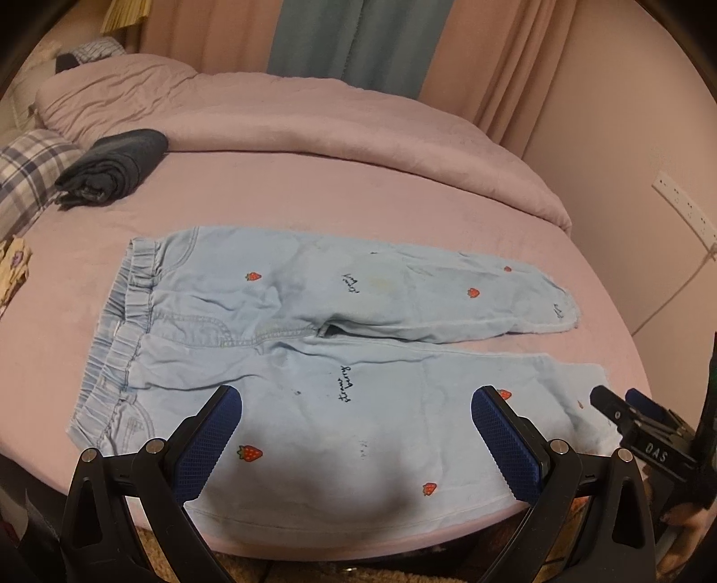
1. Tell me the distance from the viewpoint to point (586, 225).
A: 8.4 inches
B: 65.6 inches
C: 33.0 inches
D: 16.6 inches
C
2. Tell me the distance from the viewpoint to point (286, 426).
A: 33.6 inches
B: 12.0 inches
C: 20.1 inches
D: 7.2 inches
D
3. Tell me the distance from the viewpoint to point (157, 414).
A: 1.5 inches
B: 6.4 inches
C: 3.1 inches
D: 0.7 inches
B
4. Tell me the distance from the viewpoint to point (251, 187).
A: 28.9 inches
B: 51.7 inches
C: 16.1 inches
C
